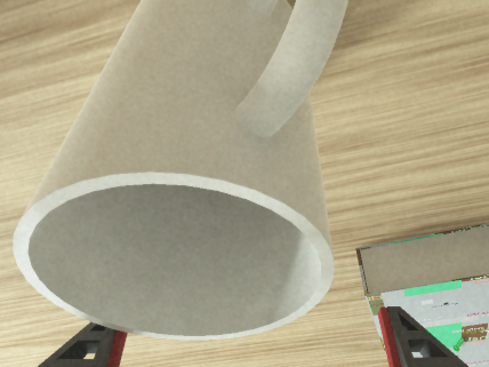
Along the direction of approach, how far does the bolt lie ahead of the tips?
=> Looks like 6.6 centimetres.
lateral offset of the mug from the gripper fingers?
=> For the mug: 0.8 centimetres left.
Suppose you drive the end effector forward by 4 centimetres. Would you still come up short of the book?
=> yep
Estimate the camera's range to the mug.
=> It's 7.7 centimetres away.
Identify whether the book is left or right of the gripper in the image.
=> Right, as far as I can tell.
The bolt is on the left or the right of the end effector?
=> The bolt? right.
